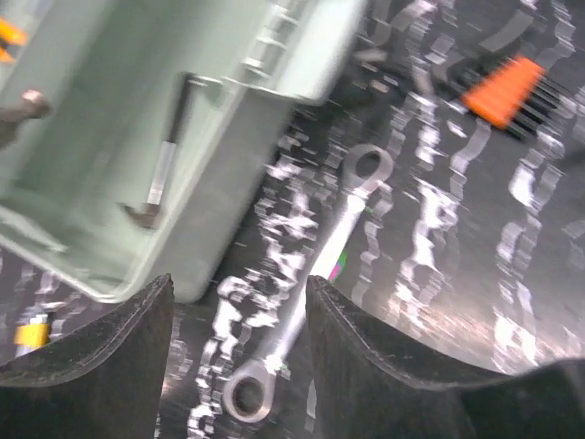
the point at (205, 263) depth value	33.7 centimetres.
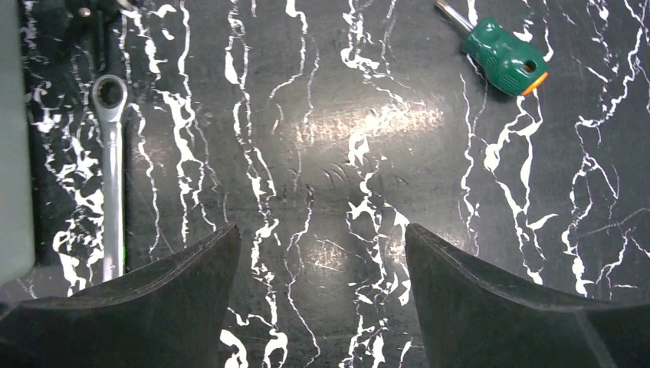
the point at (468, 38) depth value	24.2 centimetres.
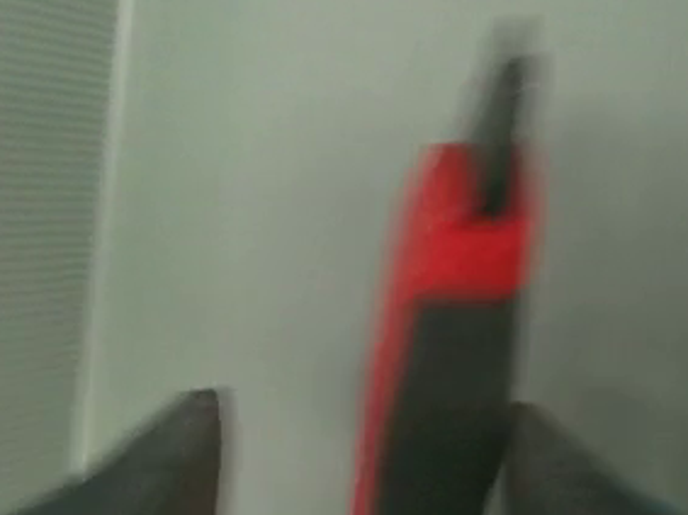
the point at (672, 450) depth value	22.4 centimetres.
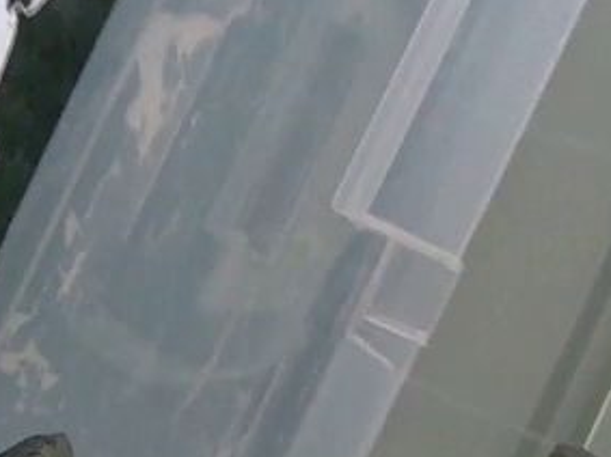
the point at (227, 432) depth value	34.8 centimetres.
